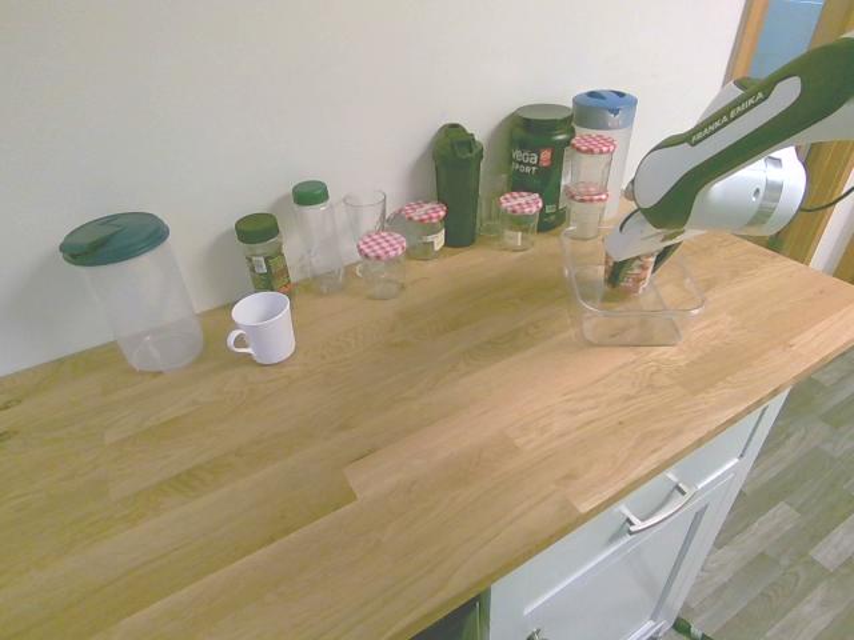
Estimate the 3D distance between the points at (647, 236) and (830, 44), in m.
0.34
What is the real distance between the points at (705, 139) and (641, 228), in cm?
20.2
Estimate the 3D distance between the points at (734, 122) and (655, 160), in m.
0.10
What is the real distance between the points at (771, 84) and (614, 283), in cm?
42.8
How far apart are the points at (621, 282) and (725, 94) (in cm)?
31.1
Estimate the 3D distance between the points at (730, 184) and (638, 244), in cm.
19.3
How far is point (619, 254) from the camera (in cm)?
73.0
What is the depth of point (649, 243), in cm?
74.2
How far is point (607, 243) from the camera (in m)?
0.74
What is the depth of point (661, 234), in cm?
73.5
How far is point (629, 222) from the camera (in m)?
0.70
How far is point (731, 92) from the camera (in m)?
0.58
